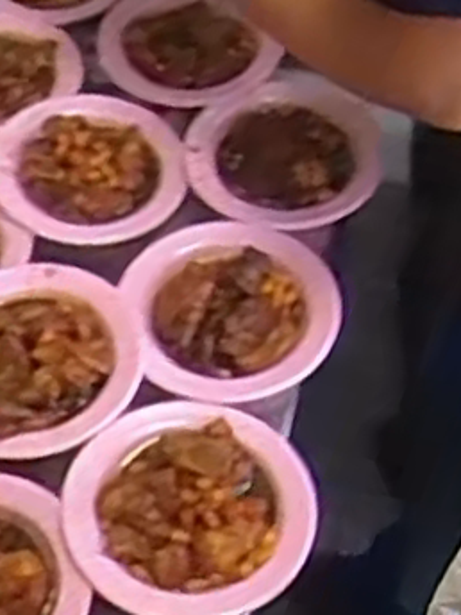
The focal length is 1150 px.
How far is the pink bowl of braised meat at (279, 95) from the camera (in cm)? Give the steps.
Endpoints: (185, 152), (380, 151)
True size ≈ 15.1 cm
Apparent size = √((380 - 185)² + (152 - 151)²) = 195 px
Depth = focal length · true size / apparent size = 1150 · 15.1 / 195 = 89.1 cm
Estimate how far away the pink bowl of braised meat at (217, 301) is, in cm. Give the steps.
Endpoints: (119, 288), (339, 288)
True size ≈ 15.4 cm
Apparent size = 339 - 119 = 220 px
Depth = focal length · true size / apparent size = 1150 · 15.4 / 220 = 80.5 cm
